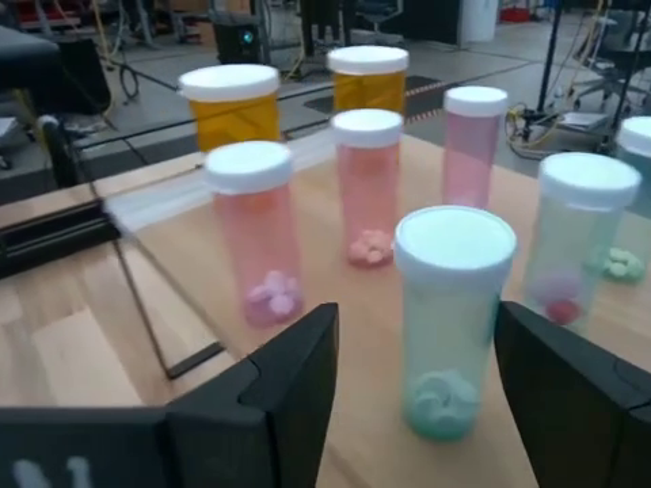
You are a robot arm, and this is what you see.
**In this image, how far are the gripper's fingertips from the teal bottle in mm?**
11 mm

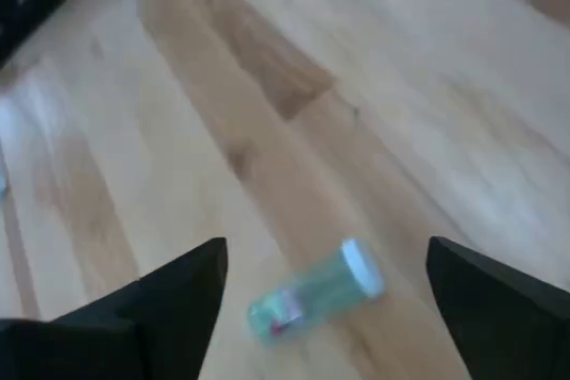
**In this image, how far are the gripper's fingertips from the teal-green bottle at pixel column 314, row 293 in mm?**
57 mm

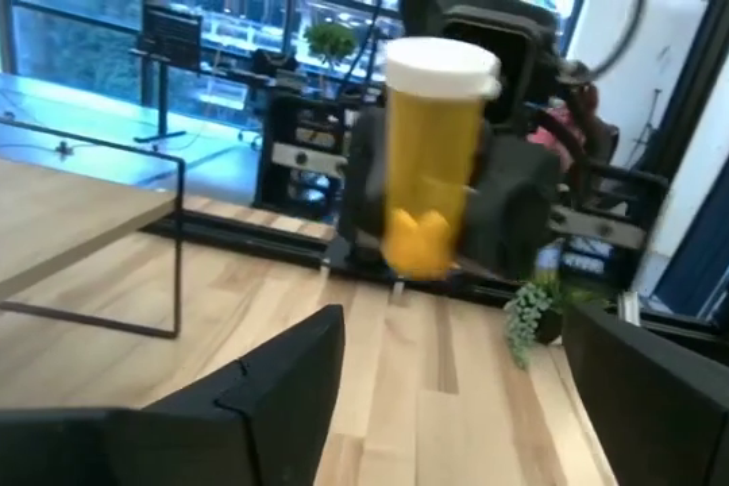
**In this image, how far are the gripper's fingertips from the orange bottle at pixel column 429, row 154 in mm?**
42 mm

